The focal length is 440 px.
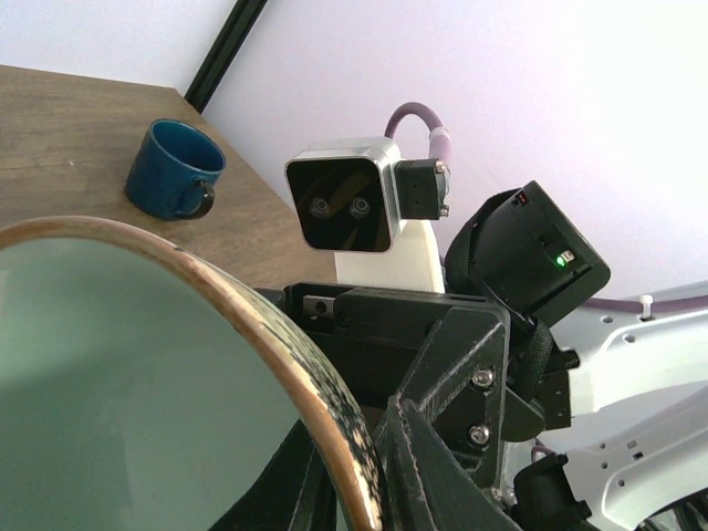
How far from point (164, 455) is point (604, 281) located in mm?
224

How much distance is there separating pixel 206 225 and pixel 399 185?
440 mm

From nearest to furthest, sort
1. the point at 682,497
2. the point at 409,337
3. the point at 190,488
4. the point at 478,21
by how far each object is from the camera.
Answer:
the point at 190,488, the point at 409,337, the point at 682,497, the point at 478,21

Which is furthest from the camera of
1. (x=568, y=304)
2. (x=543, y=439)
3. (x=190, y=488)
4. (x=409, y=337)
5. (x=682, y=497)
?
(x=543, y=439)

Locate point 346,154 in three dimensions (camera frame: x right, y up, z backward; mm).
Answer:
(-5, 44, -167)

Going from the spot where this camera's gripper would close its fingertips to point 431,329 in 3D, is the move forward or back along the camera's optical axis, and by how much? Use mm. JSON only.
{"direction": "forward", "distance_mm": 58}

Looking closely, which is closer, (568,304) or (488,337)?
(488,337)

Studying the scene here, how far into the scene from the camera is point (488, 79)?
2.038 ft

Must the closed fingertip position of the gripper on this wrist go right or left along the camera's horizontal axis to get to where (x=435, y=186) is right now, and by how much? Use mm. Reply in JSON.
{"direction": "right", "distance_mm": 29}

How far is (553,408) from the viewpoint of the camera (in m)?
0.272

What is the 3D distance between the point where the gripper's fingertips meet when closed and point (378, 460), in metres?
0.030

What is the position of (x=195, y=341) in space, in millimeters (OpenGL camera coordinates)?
(-44, -19, -115)

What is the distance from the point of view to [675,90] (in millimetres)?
540

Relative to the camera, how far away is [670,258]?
592 mm

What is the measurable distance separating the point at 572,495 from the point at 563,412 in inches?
6.92

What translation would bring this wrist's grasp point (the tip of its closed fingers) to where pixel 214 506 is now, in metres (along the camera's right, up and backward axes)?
(-0.042, -0.034, -0.029)

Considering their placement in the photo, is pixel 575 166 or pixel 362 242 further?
pixel 575 166

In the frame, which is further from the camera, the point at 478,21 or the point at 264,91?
the point at 264,91

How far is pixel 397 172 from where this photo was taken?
170mm

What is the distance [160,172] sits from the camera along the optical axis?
1.523 ft

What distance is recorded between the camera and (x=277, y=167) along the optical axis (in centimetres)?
78.5

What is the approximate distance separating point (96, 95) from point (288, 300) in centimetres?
57.7

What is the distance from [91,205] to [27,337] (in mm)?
408

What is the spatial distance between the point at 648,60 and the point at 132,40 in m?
0.704

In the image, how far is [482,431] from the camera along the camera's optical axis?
14.9 centimetres

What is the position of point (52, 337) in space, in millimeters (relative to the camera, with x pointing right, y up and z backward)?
(-78, -17, -109)

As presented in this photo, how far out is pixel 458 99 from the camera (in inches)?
25.32
